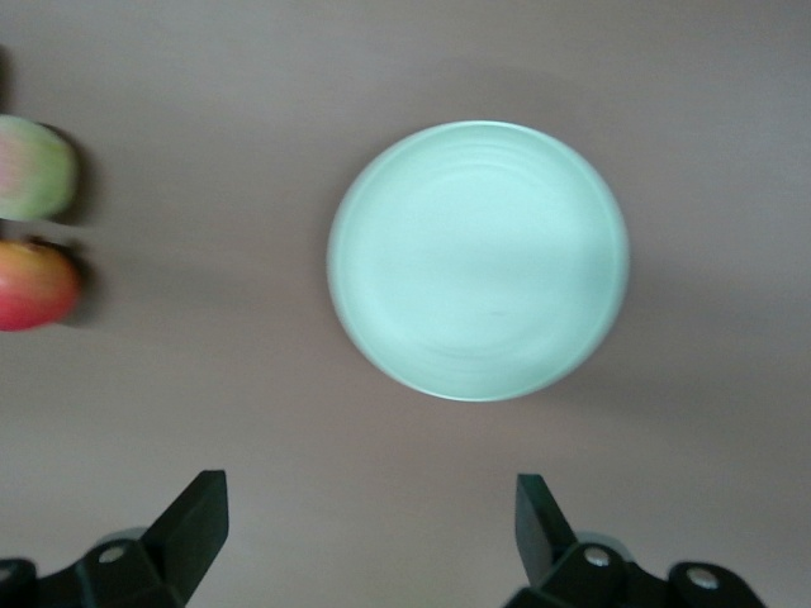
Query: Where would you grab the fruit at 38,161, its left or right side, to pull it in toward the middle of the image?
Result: Right
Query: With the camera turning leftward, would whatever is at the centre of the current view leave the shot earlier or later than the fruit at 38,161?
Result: Earlier
